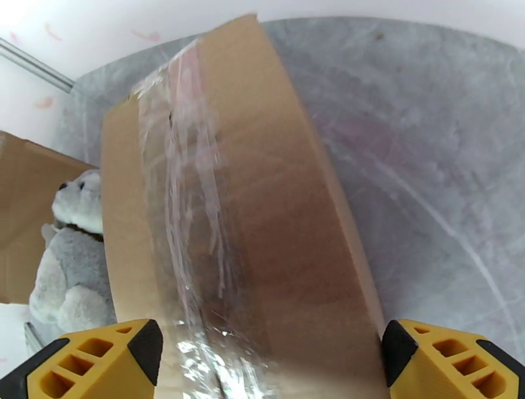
L/R offset from the fingertips to the box seen at (233, 247) (mm): left 17
L/R offset from the fingertips to the white plush toy (mm): left 228
Up/down (gripper camera) from the gripper axis to the box seen at (233, 247): up
the white plush toy along-axis offset from the jaw tips (mm): 99
